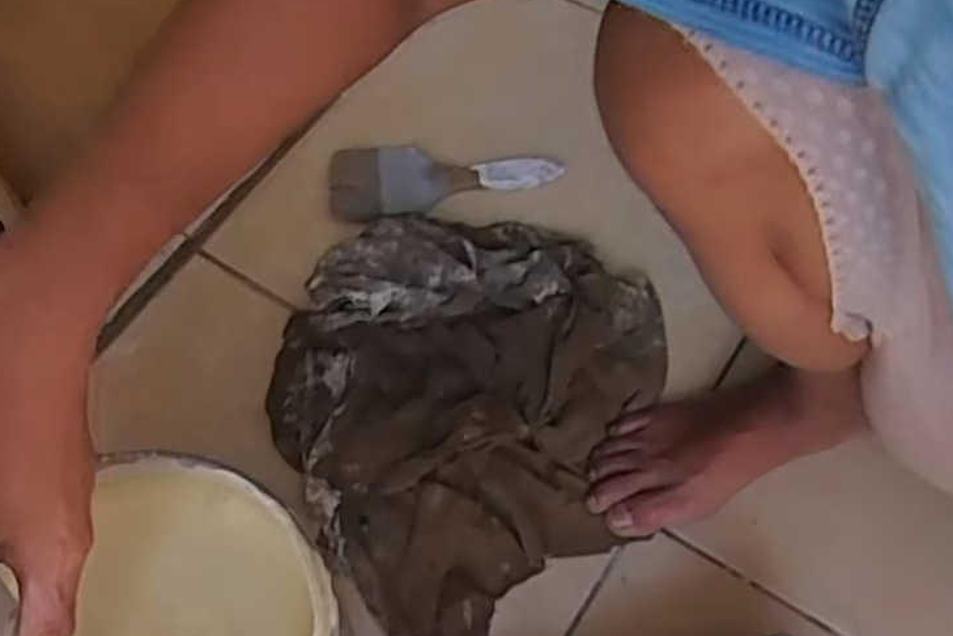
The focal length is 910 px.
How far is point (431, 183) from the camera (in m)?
0.73
